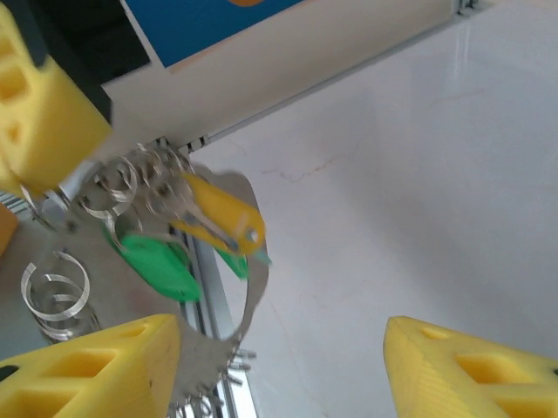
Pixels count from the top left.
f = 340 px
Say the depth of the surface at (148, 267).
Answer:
12.1 cm
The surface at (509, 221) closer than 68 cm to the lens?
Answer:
yes
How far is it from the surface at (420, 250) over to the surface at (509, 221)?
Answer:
10.3 cm
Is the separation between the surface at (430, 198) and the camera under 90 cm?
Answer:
yes
